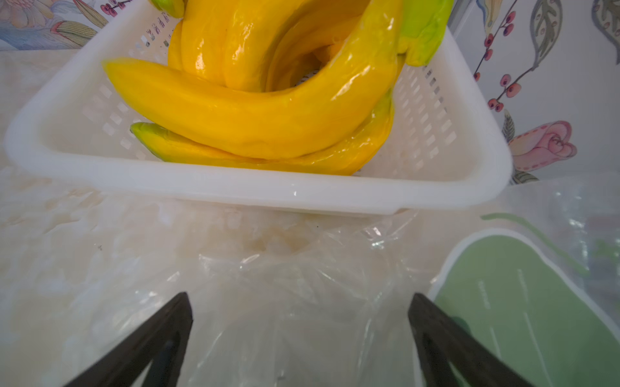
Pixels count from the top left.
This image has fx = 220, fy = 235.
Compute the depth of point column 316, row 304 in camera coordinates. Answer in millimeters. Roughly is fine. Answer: 168 mm
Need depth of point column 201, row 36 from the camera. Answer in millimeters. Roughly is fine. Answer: 149 mm
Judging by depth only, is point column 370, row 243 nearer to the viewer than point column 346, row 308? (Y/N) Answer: N
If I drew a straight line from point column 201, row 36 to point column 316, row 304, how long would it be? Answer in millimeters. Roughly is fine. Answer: 199 mm
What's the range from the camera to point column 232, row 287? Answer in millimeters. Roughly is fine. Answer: 173 mm
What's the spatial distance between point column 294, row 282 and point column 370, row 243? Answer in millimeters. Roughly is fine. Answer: 74 mm
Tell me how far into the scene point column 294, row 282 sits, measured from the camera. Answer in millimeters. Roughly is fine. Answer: 175 mm
